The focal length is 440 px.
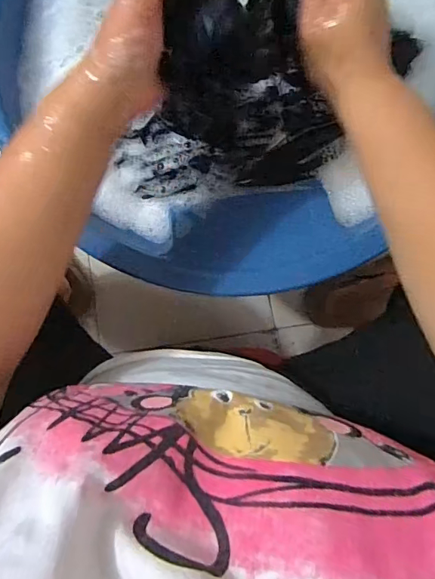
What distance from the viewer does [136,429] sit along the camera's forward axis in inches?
8.96

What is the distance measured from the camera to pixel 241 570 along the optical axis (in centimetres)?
21.3

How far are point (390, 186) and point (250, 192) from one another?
0.485 ft

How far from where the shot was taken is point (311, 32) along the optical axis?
286mm

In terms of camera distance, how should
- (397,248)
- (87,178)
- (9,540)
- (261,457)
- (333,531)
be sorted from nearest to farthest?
1. (9,540)
2. (333,531)
3. (261,457)
4. (87,178)
5. (397,248)

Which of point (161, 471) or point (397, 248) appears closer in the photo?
point (161, 471)

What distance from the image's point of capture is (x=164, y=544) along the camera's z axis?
210 mm

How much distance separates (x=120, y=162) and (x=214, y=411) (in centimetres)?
27.6

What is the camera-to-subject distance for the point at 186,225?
1.379ft

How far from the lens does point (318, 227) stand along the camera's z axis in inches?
17.07

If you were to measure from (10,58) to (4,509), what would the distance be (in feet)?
1.276

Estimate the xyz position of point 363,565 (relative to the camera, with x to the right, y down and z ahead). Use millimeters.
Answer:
(53, 99, 201)

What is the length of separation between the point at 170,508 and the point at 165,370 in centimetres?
14.1

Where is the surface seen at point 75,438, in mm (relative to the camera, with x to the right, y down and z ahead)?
(-69, 68, 224)

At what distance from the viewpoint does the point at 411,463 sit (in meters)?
0.252

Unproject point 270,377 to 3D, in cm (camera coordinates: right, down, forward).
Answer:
(3.9, 6.3, 37.8)

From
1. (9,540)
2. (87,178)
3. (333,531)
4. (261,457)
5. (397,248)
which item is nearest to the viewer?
(9,540)

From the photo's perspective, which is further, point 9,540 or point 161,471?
point 161,471

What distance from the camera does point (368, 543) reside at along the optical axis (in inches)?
8.20

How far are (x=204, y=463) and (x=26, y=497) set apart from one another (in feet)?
0.267

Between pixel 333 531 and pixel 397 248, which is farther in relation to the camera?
pixel 397 248

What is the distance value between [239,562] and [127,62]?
9.65 inches

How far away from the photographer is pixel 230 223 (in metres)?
0.429
